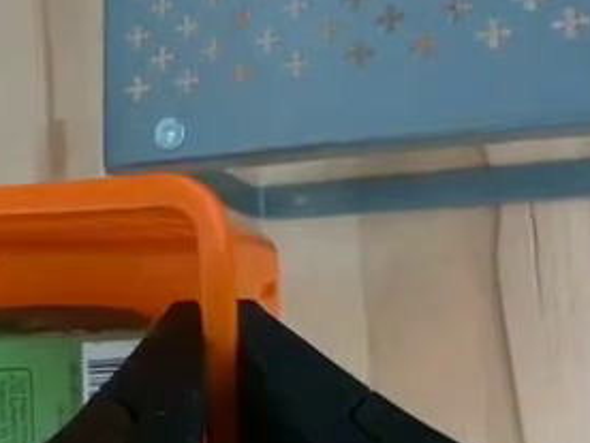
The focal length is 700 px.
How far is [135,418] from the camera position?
67 millimetres

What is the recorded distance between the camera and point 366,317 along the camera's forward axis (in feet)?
1.01

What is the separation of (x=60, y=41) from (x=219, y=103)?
22.5 cm

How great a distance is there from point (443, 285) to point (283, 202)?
78 millimetres

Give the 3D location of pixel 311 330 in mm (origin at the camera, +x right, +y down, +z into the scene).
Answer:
(6, 48, 316)

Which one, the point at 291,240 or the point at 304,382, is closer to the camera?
the point at 304,382

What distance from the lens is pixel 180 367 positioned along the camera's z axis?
0.08 metres

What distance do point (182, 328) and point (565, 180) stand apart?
0.768 ft

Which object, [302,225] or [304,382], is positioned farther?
[302,225]

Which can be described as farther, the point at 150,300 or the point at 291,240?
the point at 291,240

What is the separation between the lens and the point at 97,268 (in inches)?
5.45

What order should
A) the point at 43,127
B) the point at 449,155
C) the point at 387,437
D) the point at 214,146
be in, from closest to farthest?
the point at 387,437
the point at 214,146
the point at 449,155
the point at 43,127

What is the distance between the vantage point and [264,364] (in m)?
0.08

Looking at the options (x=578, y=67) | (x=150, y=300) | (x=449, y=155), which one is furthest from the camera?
(x=449, y=155)

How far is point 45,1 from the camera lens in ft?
1.24

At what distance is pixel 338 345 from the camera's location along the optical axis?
31.1 centimetres

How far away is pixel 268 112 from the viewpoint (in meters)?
0.18

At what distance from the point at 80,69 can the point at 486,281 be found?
229 millimetres

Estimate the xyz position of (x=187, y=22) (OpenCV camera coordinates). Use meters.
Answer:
(-0.030, -0.056, 0.194)

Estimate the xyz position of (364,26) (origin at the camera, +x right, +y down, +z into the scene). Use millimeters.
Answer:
(16, -48, 179)

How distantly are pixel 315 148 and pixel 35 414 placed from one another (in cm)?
9.6

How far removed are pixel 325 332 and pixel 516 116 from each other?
0.17 metres

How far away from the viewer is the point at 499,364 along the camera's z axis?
0.29m
